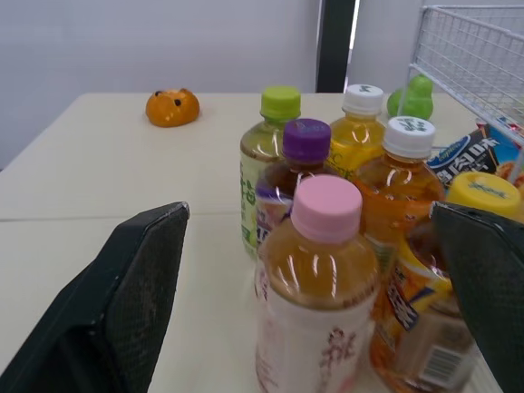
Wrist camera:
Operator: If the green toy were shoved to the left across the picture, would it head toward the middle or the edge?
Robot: The middle.
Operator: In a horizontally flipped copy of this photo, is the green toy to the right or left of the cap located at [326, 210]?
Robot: Left.
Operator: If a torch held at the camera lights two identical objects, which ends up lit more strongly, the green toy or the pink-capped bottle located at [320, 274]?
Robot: The pink-capped bottle.
